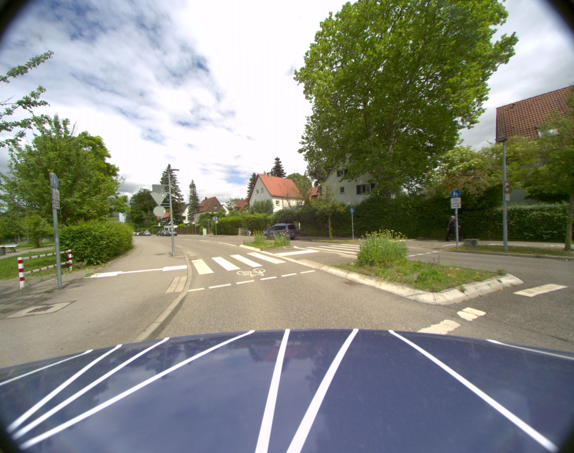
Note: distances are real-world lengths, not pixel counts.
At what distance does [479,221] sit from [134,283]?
19.0 m

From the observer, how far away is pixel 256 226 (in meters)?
29.9

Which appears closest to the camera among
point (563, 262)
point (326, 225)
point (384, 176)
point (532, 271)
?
point (532, 271)

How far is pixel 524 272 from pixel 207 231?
46355mm

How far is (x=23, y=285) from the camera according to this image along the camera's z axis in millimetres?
6872

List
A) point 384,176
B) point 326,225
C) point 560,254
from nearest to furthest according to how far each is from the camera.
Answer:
point 560,254
point 384,176
point 326,225

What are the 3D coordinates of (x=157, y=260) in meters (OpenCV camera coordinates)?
(-7.20, 1.74, 11.11)

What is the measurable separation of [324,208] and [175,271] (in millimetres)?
12217

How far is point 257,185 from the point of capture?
41496 mm

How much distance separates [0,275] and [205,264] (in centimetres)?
802

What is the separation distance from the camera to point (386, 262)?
6422 millimetres

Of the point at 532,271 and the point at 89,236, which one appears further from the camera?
the point at 89,236

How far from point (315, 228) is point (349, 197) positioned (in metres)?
9.33

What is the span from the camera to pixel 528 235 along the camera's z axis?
11847mm

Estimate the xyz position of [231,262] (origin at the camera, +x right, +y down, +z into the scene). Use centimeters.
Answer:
(-279, 170, 1004)

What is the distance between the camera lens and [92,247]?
9.08m

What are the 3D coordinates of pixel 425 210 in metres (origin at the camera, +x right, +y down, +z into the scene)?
(10.28, -1.33, 15.06)

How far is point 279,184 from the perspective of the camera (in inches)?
1667

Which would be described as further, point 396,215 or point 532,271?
point 396,215

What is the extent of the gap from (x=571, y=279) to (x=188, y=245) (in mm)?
23262

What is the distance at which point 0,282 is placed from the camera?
7.51 metres

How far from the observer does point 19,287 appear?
6665mm

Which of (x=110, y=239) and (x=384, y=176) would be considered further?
(x=384, y=176)
